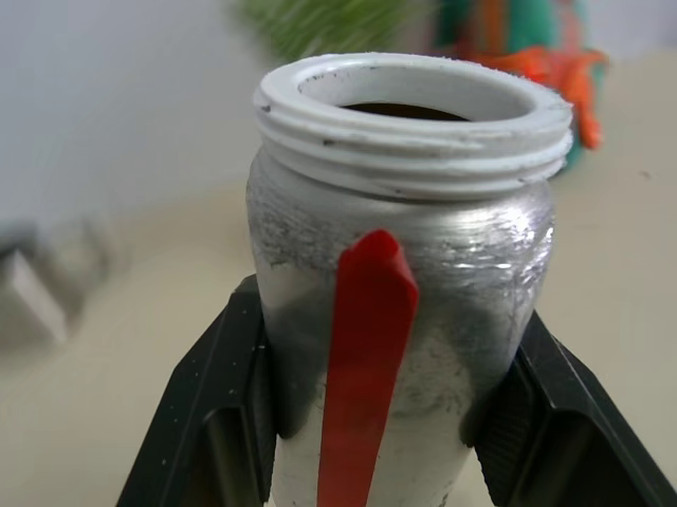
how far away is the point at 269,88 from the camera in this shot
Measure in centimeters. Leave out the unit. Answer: 5.9
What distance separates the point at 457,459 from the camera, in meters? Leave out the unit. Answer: 0.076
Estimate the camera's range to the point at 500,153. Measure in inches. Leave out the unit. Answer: 2.1
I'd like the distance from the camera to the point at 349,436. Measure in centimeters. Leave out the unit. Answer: 6.5
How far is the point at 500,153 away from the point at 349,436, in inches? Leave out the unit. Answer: 1.9
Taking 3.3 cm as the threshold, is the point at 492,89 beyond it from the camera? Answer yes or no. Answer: yes
